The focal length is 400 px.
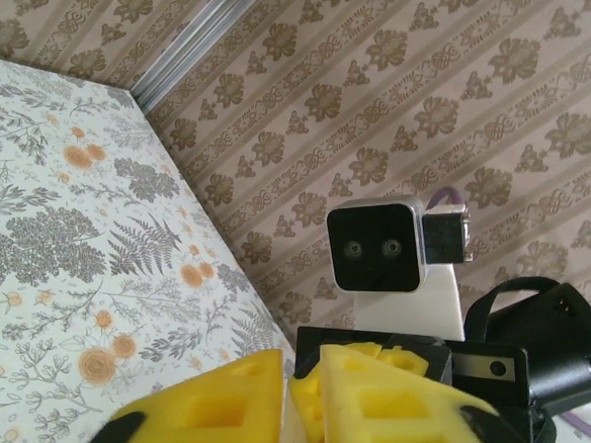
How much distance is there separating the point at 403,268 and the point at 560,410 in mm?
141

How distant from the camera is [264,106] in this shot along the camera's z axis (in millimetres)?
744

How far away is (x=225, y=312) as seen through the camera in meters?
0.625

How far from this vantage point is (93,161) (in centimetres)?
58.6

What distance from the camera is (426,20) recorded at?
0.630 m

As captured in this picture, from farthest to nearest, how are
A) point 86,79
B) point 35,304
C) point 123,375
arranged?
1. point 86,79
2. point 123,375
3. point 35,304

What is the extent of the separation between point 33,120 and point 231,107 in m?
0.341

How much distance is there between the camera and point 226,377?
0.075 meters

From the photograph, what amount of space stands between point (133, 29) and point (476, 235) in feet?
2.220

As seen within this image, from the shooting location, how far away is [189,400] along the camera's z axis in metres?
0.070

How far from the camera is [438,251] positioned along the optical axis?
17.3 cm

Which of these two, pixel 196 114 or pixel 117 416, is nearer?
pixel 117 416

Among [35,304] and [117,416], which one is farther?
[35,304]

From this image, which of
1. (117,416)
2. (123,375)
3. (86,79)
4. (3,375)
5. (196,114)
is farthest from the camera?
(196,114)

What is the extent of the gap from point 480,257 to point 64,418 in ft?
1.971

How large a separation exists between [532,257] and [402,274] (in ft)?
1.793

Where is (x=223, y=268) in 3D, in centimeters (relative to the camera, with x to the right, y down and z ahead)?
(-12.6, 8.2, 69.0)

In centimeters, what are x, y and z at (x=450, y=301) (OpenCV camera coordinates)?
(7.0, 3.6, 17.7)

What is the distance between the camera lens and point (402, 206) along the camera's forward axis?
172 millimetres

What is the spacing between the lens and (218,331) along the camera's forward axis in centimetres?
58.8

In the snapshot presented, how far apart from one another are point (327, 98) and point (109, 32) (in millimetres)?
382

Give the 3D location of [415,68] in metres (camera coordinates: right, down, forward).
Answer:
(0.197, -0.252, 0.644)
